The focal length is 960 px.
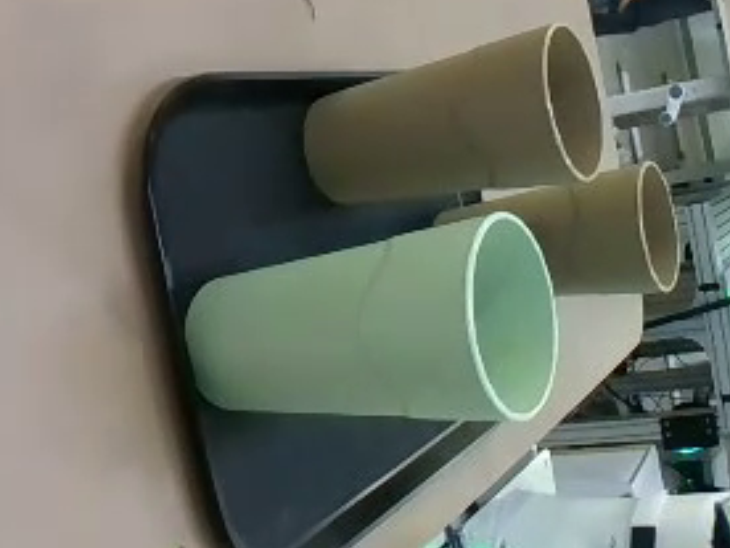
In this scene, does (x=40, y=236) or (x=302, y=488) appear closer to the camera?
(x=40, y=236)

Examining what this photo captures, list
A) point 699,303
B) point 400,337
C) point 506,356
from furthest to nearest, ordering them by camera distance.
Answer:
point 699,303 → point 506,356 → point 400,337

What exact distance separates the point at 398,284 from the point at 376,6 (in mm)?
319

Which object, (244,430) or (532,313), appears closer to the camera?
(532,313)

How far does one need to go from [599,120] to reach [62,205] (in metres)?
0.297

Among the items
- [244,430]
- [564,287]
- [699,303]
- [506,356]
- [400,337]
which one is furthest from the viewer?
[699,303]

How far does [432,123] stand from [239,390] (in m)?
0.170

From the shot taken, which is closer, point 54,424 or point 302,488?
point 54,424

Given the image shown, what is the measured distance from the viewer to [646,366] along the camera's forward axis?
2776 millimetres

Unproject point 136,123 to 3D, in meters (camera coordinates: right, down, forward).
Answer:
(-0.109, -0.069, 0.440)

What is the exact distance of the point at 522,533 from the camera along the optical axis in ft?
3.234

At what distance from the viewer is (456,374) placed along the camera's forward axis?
36.5 centimetres

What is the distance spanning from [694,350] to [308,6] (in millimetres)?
2162

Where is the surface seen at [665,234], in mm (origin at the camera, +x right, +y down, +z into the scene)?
(203, -25, 629)

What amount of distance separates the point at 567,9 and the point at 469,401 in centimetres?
72.3

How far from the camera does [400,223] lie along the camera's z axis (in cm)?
63.0

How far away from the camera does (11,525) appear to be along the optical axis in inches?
14.06

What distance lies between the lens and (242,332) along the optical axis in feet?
1.402

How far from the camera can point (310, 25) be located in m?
0.571

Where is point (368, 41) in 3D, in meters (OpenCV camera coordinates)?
(0.001, -0.154, 0.624)

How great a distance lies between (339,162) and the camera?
536mm

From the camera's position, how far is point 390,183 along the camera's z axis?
0.529 metres
